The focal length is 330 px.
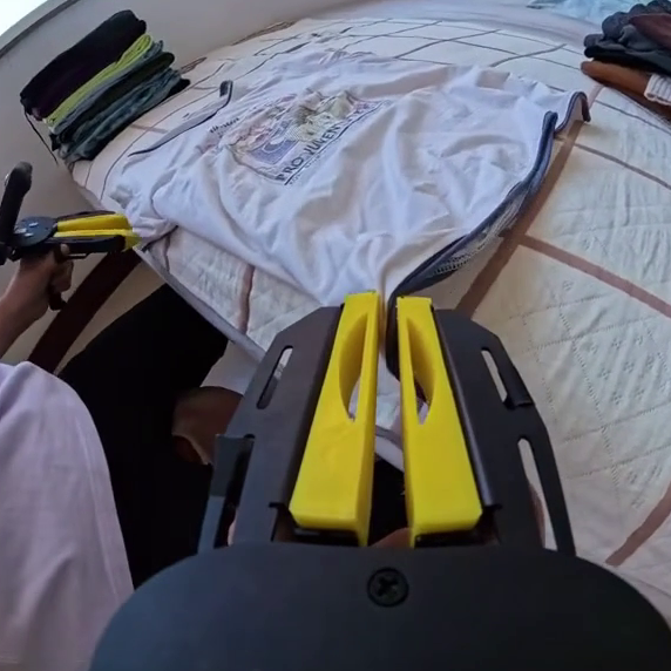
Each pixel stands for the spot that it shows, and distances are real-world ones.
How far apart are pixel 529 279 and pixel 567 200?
11.5cm

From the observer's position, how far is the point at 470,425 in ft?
0.235

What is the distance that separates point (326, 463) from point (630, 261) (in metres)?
0.293

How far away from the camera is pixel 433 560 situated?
0.046 metres

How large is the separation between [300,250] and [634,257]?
0.292 m

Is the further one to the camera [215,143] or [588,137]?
[215,143]

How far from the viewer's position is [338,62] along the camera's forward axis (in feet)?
1.695

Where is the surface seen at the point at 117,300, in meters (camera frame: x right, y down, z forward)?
(-1.023, -0.160, 1.381)

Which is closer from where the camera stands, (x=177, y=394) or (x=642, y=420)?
(x=642, y=420)

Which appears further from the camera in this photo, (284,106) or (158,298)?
(158,298)

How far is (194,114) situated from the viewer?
21.20 inches

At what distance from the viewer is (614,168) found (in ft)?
0.844

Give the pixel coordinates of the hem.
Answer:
[490, 230]

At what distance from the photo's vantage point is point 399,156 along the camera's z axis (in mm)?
308

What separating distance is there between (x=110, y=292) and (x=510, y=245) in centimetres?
170.4

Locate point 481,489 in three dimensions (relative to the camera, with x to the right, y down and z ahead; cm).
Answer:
(3.0, 3.3, 6.0)

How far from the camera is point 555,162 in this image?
27.5 cm

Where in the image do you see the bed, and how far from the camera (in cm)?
(653, 332), 16.8 cm

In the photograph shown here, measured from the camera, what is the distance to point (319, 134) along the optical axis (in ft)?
1.229
